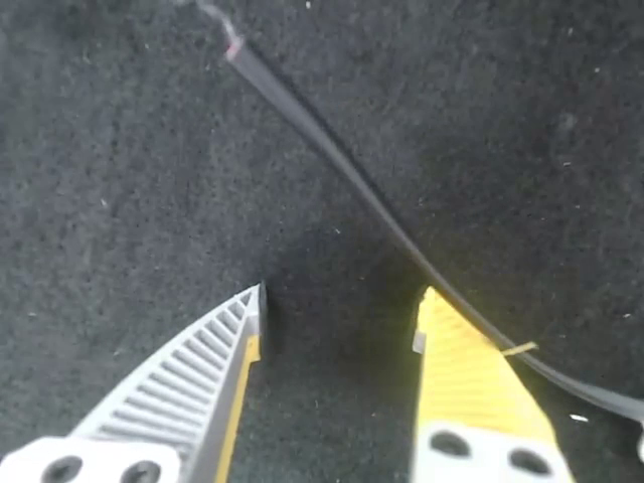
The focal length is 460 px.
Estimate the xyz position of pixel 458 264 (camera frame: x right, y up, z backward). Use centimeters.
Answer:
(3.7, -0.8, -11.6)

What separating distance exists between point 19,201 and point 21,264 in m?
0.01

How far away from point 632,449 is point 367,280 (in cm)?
9.3

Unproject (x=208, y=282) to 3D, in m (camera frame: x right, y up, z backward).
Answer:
(-0.025, -0.012, -0.114)

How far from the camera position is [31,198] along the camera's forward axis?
108 mm

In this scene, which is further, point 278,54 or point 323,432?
point 323,432

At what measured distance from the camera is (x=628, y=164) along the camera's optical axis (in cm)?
11.2

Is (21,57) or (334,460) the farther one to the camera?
(334,460)

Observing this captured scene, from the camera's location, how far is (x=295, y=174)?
0.11 m

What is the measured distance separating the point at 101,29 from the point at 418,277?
0.305ft

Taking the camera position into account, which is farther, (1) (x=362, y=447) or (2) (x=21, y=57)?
(1) (x=362, y=447)

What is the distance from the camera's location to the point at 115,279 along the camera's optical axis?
113 millimetres

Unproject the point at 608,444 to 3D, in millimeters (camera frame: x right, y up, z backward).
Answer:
(84, -59, -129)

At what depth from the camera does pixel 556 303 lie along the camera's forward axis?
11.9 cm

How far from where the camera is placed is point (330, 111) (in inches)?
4.17

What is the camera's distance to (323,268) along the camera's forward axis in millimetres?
114

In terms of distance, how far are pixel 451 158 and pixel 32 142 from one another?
9.7 cm

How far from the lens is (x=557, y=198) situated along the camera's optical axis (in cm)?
11.3

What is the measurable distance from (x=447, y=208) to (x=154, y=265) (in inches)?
2.88

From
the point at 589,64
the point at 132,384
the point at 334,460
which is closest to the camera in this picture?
the point at 132,384

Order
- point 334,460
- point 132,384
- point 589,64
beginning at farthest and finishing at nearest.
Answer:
point 334,460, point 589,64, point 132,384

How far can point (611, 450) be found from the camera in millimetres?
130
